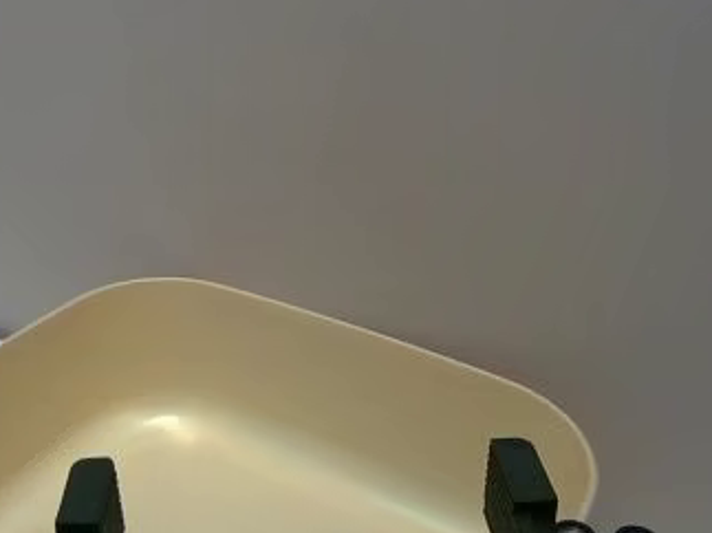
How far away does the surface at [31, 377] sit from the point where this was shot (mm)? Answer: Roughly 370 millimeters.
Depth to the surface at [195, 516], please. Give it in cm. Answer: It's 38.4 centimeters away.
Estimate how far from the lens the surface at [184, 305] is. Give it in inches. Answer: About 16.0 inches.
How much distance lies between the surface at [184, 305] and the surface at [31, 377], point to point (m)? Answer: Looks like 0.077 meters.
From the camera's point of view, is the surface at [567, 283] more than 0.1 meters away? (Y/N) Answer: Y.
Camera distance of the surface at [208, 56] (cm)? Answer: I'd say 34.5 centimeters.
